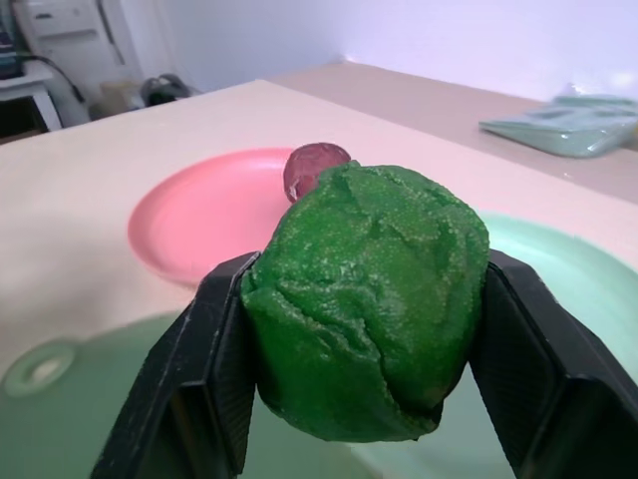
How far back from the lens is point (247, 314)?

7.3 centimetres, roughly.

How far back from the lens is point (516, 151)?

40.4 centimetres, roughly.

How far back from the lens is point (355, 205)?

7.6 centimetres, roughly.

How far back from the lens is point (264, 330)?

7.1 centimetres, roughly.

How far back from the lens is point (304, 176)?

30.5 centimetres, roughly.

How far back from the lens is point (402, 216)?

7.4 centimetres, roughly.

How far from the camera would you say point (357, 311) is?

Close to 6.5 centimetres.

